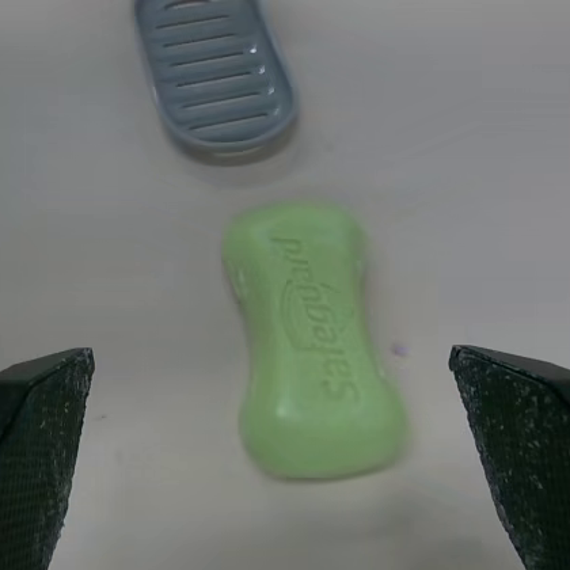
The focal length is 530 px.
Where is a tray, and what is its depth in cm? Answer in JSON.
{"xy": [215, 75], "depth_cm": 21.7}
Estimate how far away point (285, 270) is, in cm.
17.0
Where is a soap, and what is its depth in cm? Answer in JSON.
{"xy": [311, 339], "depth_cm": 16.2}
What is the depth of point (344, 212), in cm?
17.8
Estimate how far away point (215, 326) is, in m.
0.172
